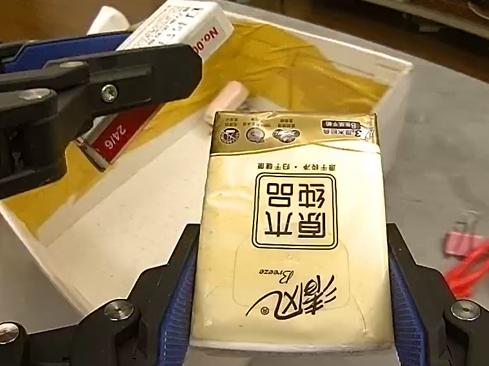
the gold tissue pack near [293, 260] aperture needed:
5.0cm
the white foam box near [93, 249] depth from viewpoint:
32.2cm
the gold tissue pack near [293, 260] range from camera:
9.9cm
